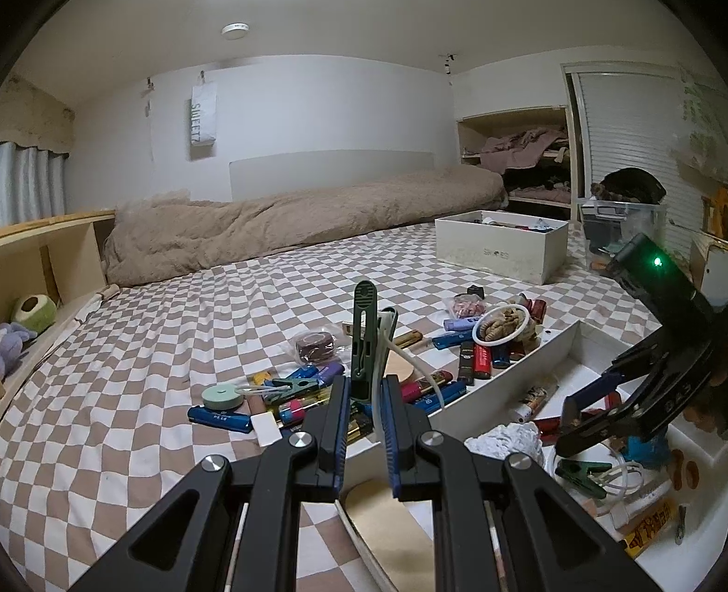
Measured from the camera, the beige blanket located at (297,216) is 107.2 cm away.
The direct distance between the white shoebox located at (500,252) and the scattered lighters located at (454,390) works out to 44.6 cm.
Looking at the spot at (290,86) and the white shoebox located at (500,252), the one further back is the spot at (290,86).
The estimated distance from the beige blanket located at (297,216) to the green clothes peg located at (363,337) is 103.5 cm.
